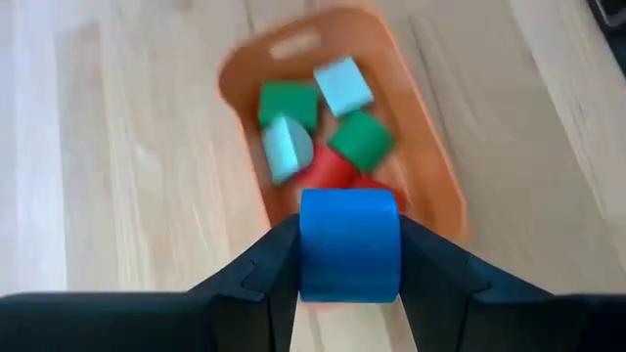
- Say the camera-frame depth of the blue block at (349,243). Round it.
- 0.09 m
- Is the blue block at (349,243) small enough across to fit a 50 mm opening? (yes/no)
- Yes
